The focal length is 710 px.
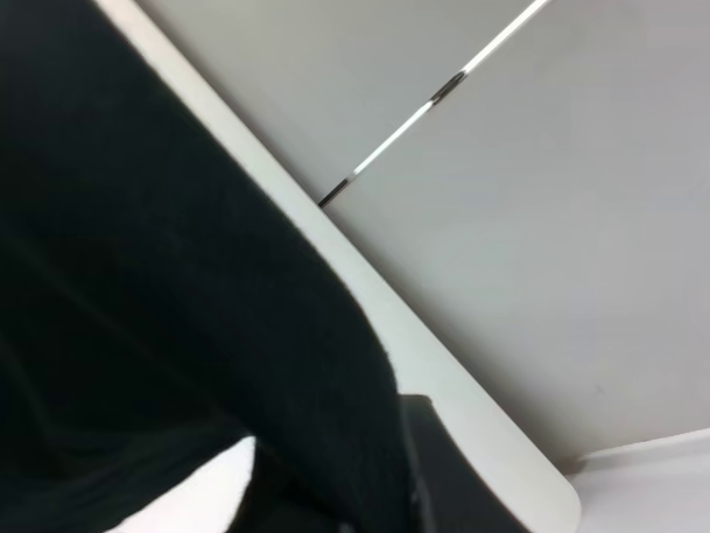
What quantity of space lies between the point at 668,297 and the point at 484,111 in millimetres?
228

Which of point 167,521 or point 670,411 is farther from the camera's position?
point 670,411

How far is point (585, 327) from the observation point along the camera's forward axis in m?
0.69

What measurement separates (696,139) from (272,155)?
1.355 ft

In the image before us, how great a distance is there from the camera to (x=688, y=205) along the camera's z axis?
1.823 ft

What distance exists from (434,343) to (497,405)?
9.9 centimetres

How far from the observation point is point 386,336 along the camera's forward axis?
72.9 cm

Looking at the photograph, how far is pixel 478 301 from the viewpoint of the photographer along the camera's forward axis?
74.4 centimetres

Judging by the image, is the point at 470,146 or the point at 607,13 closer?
the point at 607,13

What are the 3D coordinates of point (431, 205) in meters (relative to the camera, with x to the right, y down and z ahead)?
(0.076, -0.060, 0.698)

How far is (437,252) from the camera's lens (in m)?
0.73

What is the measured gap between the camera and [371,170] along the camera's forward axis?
0.71 meters

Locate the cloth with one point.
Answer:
(126,315)

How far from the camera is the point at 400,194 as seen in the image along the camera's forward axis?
709mm

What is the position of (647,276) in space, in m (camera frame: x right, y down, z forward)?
(0.253, 0.009, 0.621)

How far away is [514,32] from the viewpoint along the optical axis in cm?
54.5

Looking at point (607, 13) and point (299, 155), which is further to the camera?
point (299, 155)

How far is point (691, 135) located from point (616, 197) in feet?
0.27
